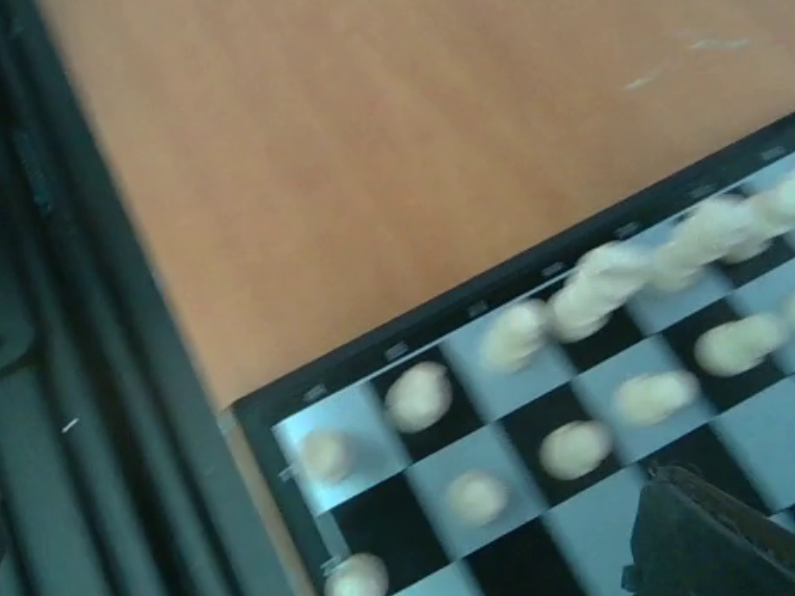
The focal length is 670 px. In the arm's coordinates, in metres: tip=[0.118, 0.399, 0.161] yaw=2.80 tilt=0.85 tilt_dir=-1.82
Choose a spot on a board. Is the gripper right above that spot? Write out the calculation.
Board: at (523, 593)
Spot straight below the gripper: (364, 520)
Error right in the picture ~ 0.048 m
Error up in the picture ~ -0.021 m
Picture right, in the arm's axes = (cos(yaw), sin(yaw)) = (cos(2.80), sin(2.80)) = (-0.942, 0.335)
Picture up, in the arm's axes = (-sin(yaw), cos(yaw)) = (-0.335, -0.942)
Move = error right * picture right + error up * picture up = 0.048 * (-0.942, 0.335) + (-0.021) * (-0.335, -0.942) = (-0.038, 0.036) m
Target = tip + move = (0.118, 0.399) + (-0.038, 0.036) = (0.080, 0.435) m
Length of the move = sqrt((-0.038)**2 + 0.036**2) = 0.052 m
Lined up (within 0.02 m)? 0.052 >= 0.02, so no
